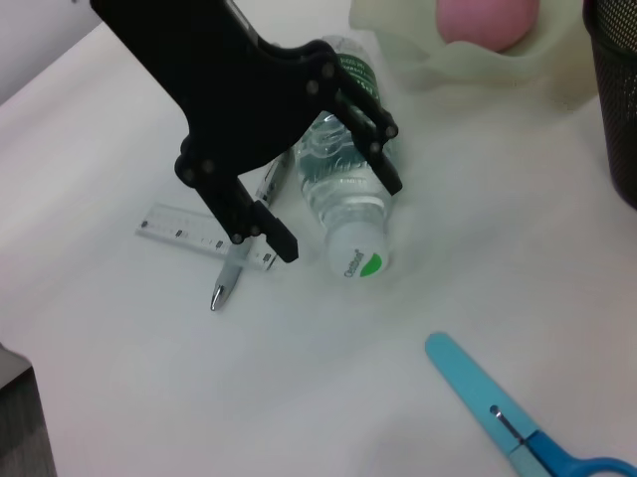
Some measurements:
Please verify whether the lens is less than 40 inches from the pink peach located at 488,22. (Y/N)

Y.

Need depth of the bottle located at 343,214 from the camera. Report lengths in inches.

About 12.9 inches.

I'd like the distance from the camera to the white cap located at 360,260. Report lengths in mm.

About 317 millimetres.

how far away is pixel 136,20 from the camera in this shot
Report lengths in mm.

About 190 millimetres.

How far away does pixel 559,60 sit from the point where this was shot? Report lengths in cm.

About 37.7 centimetres.

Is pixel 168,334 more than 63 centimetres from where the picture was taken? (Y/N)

N.

